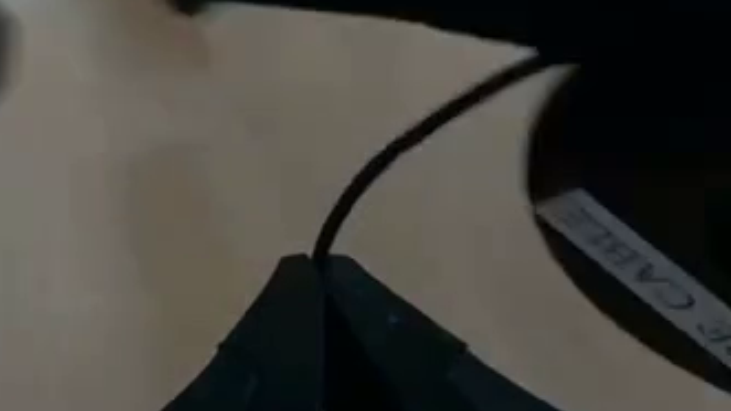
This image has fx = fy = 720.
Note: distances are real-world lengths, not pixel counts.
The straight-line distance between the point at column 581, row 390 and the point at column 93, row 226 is 140 millimeters.
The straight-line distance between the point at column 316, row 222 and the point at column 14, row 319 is 90 millimeters.
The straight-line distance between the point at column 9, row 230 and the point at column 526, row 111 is 165 millimeters.
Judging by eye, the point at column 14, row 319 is 190 millimeters from the camera.
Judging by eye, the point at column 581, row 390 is 188 millimeters from the camera.
